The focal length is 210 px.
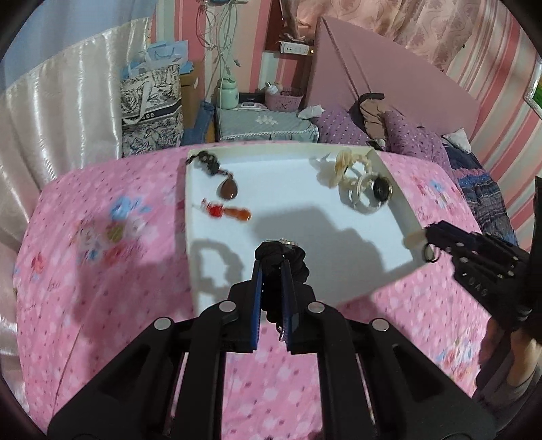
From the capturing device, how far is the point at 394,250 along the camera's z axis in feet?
0.906

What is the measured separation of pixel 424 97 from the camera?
99.1cm

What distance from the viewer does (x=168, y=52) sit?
0.634 m

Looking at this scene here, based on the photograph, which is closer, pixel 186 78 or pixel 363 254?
pixel 363 254

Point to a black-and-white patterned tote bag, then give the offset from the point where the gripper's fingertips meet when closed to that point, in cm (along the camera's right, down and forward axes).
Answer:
(150, 107), offset (-39.9, -39.6, 41.3)

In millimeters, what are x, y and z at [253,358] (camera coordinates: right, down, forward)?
(-18, 148, 181)

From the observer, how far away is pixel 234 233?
0.837 feet

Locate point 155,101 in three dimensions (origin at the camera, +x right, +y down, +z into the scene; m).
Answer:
(-0.382, -0.383, 0.541)

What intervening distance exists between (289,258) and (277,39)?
1.107m

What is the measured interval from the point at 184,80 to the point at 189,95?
0.073 m

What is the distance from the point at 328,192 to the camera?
31.5 cm

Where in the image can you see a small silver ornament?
(288, 242)

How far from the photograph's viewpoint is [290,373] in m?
0.175

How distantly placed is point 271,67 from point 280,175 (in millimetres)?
928

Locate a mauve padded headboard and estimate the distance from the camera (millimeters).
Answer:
(389, 88), 934 millimeters

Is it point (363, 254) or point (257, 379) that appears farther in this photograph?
point (363, 254)

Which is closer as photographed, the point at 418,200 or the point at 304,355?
the point at 304,355

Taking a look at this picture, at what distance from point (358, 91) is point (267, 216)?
42.66 inches

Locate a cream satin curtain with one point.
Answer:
(51,135)

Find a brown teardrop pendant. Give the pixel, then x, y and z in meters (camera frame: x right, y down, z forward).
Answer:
[227, 190], at (-0.059, -0.035, 0.279)

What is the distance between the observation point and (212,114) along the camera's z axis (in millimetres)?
960

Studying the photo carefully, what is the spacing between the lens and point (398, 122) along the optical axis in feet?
2.740

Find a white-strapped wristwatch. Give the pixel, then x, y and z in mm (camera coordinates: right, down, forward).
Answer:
(373, 195), at (177, -36, 329)
